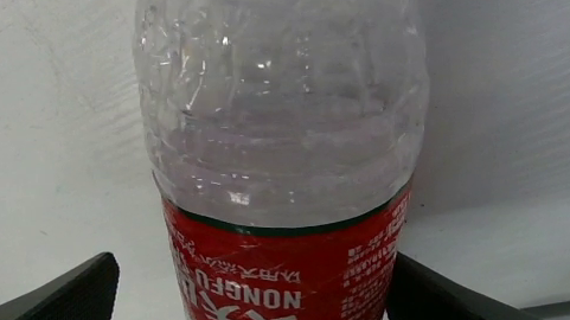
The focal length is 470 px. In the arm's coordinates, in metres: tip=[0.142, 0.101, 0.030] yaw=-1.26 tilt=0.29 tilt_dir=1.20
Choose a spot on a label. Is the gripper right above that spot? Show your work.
Label: at (285, 301)
Where the gripper would land: (249, 251)
Offset right in the image: about 0.016 m
Offset up in the image: about 0.024 m, ignoring height (the point only appears below the landing spot because of the viewpoint)
Image right, in the arm's axes = (cos(yaw), sin(yaw)) = (cos(-1.26), sin(-1.26)) = (0.306, -0.952)
Image up, in the arm's axes = (-sin(yaw), cos(yaw)) = (0.952, 0.306)
Move = offset right * image right + offset up * image up = 0.016 * (0.306, -0.952) + 0.024 * (0.952, 0.306) = (0.028, -0.008) m
Target = tip + move = (0.142, 0.101) + (0.028, -0.008) = (0.170, 0.093) m
Distance to move = sqrt(0.028^2 + (-0.008)^2) = 0.029 m
Lined up (within 0.02 m)? 0.029 >= 0.02, so no
